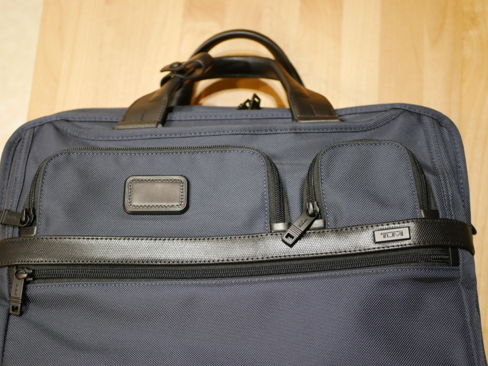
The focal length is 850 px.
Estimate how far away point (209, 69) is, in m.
0.743
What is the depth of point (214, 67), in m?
0.731
